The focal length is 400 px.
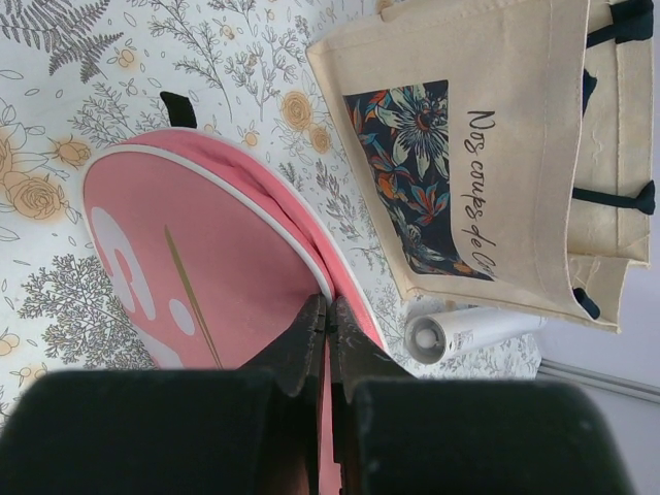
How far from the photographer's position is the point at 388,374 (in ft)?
0.258

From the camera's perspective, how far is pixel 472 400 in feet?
0.107

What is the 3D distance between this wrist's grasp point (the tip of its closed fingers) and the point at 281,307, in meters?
0.023

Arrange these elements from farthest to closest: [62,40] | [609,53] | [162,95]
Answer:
1. [609,53]
2. [162,95]
3. [62,40]

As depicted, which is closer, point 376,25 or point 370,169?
point 376,25

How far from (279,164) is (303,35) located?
0.449ft

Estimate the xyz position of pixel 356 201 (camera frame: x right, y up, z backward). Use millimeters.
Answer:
(30, 59, -480)

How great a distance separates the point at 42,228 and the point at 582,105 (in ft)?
1.210

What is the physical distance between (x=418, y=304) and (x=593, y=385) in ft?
2.090

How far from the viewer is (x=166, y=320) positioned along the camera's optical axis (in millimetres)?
237

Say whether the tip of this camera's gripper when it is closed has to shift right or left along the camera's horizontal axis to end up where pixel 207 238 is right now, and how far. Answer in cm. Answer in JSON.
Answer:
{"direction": "left", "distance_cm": 5.0}

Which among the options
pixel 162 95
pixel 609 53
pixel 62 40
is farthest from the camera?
pixel 609 53

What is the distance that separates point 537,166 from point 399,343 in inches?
13.16

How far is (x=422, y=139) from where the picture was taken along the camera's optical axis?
36.2 centimetres

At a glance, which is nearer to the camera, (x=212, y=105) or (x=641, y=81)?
(x=212, y=105)

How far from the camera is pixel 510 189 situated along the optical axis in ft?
1.035

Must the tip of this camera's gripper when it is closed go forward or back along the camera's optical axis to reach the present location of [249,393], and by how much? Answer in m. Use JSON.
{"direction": "back", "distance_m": 0.114}

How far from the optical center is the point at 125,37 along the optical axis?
11.61 inches

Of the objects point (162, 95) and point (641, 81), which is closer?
point (162, 95)

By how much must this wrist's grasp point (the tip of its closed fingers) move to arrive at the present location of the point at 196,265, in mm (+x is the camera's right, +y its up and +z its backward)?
(-60, 13, -35)

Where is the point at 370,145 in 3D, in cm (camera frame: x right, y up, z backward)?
(4.0, 10.8, -41.4)

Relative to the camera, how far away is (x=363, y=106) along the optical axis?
0.397m

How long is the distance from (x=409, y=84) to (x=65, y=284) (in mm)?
317

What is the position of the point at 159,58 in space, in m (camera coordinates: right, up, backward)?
(-0.135, 0.152, -0.313)

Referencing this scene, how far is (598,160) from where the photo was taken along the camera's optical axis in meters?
0.421

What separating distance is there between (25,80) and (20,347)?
17.4 cm

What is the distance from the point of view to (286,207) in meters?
0.148
